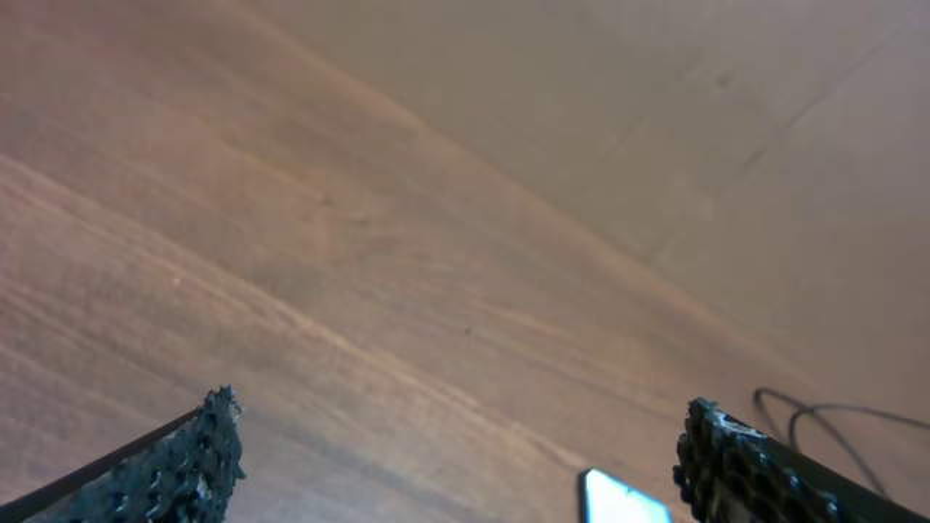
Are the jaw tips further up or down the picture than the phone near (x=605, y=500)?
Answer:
Up
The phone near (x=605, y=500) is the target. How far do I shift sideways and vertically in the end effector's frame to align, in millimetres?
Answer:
Right by 94 millimetres, down by 211 millimetres
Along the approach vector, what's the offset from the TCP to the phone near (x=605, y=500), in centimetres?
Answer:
14.3 centimetres
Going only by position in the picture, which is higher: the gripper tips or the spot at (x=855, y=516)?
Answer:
The gripper tips
